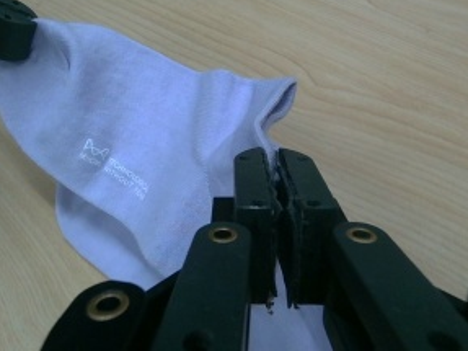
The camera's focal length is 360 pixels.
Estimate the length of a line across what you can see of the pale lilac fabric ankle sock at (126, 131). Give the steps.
Actual size ≈ 11.3 cm
Opposite edges: (91, 260), (149, 48)
Size in pixels = √((149 − 91)² + (260 − 48)²) = 220 px
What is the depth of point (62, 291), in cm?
17.8
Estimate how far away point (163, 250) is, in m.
0.129
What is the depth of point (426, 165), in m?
0.197
